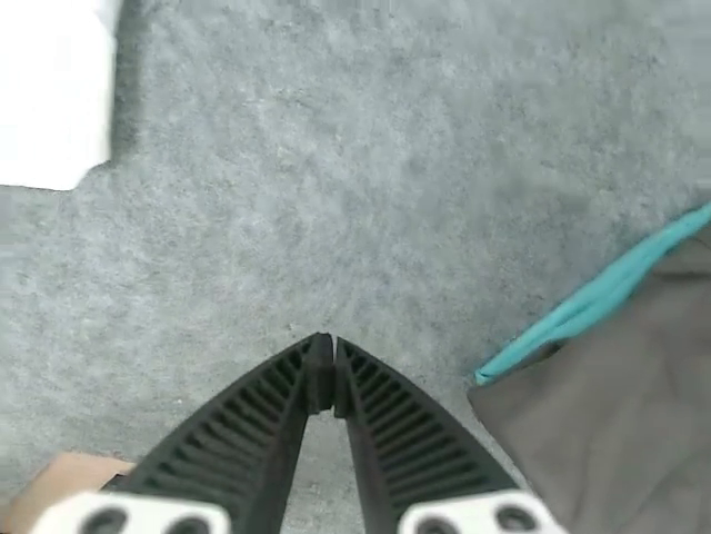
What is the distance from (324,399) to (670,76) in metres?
0.245

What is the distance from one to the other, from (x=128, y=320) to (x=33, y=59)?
0.126 metres

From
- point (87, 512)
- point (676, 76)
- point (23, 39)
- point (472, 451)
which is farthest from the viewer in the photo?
point (676, 76)

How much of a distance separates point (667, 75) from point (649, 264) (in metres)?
0.096

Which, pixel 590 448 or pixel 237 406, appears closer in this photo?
pixel 237 406

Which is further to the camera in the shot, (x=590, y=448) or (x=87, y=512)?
(x=590, y=448)

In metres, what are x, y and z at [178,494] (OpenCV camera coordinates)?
(-0.030, 0.036, 0.079)

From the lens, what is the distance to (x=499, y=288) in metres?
0.269

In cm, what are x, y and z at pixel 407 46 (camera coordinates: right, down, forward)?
(1.9, -10.4, 23.6)

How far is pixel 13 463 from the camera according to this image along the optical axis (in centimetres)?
25.8

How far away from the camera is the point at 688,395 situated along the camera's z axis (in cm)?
24.7

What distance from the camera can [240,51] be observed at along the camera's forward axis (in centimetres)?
23.0

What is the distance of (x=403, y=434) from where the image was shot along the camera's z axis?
9.7 centimetres

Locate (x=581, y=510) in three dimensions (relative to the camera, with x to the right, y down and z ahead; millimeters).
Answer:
(109, 122, 253)

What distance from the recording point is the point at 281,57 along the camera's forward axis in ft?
0.762

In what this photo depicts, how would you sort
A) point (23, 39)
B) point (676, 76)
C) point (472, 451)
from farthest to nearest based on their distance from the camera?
point (676, 76)
point (23, 39)
point (472, 451)

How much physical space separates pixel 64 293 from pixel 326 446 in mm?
152

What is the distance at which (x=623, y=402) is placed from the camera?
0.810 feet

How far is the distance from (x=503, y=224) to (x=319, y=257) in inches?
3.82

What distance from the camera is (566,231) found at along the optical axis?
0.867 feet

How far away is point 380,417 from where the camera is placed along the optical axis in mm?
102

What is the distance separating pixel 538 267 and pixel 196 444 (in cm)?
21.8

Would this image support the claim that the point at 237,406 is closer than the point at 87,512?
No
